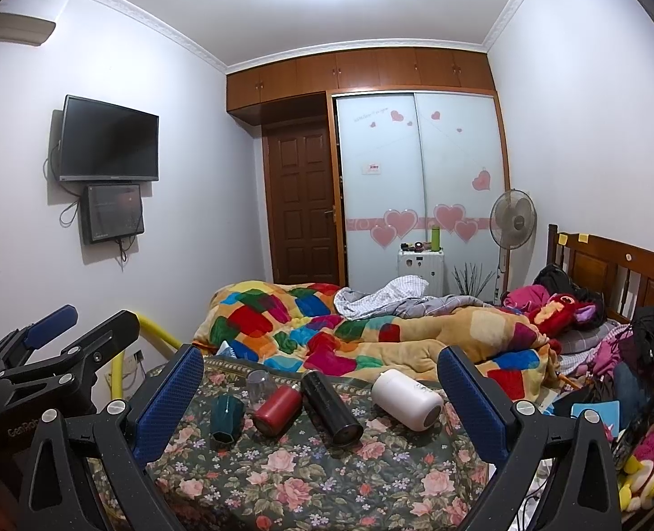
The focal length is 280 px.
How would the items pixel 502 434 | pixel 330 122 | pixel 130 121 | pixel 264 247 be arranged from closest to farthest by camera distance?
pixel 502 434 → pixel 130 121 → pixel 330 122 → pixel 264 247

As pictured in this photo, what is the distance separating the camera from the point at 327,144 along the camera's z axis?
9.275ft

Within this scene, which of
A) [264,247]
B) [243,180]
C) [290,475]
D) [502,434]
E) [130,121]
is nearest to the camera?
[502,434]

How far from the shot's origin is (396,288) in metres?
1.255

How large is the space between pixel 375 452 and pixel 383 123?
7.720 feet

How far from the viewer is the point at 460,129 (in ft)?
6.551

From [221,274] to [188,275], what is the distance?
491 millimetres

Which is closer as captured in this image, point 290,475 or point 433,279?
point 290,475

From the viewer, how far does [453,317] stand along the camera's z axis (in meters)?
0.854

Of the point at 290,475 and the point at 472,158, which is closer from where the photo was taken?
the point at 290,475

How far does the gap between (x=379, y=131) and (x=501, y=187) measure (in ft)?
3.859

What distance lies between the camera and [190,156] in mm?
1856

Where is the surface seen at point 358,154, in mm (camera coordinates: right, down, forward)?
(272, -948, 2251)

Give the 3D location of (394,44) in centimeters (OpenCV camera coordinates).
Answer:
(63.0, -199.4, 187.4)

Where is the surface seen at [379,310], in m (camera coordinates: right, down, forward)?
(0.214, 0.183, 1.127)

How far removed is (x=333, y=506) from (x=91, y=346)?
1.354 feet

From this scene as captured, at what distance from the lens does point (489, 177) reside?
203.4 cm

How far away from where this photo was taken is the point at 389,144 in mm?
2174

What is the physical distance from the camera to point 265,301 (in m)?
1.171

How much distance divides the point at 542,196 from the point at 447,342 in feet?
4.834

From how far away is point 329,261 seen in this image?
10.172ft

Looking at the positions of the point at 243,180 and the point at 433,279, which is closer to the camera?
the point at 433,279

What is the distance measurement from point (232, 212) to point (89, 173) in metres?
1.669
